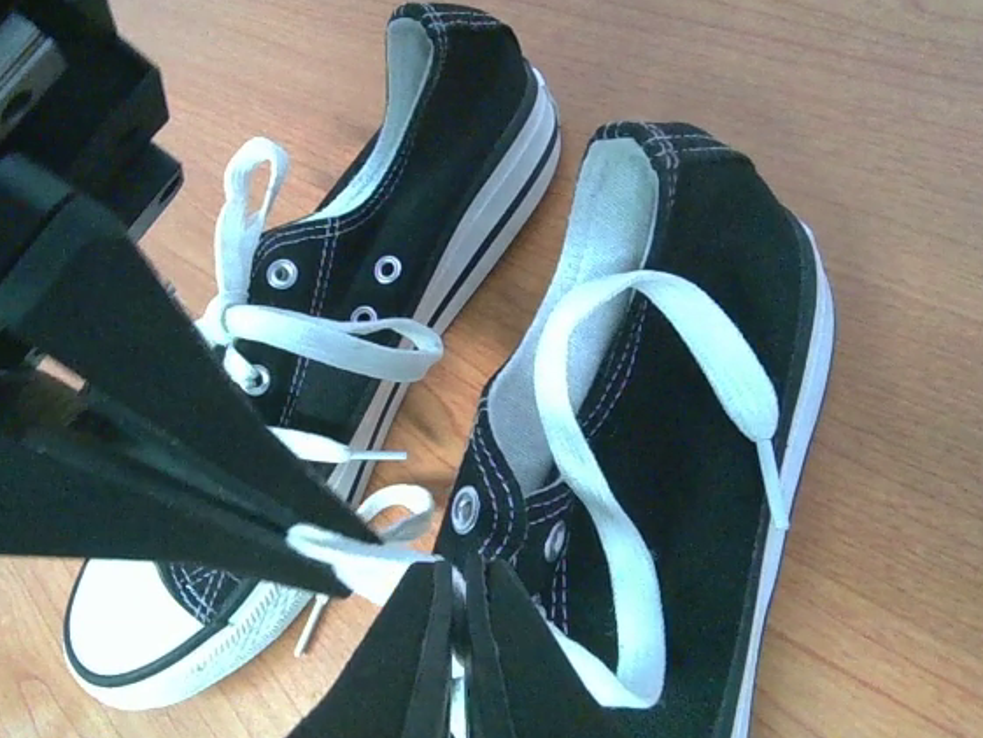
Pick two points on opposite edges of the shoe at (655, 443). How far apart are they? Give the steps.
Physical size ≈ 7.4 cm
Endpoints: (478, 406), (800, 474)
Size in pixels = sqrt((800 - 478)^2 + (474 - 406)^2) = 329 px
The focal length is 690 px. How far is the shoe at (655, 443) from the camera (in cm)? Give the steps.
Depth = focal length * physical size / size in pixels = 690 * 7.4 / 329 = 15.5 cm
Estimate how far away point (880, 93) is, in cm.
19.1
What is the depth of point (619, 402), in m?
0.161
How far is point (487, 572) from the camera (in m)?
0.086
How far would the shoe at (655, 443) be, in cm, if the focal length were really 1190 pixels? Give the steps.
Depth = focal length * physical size / size in pixels = 1190 * 7.4 / 329 = 26.8 cm
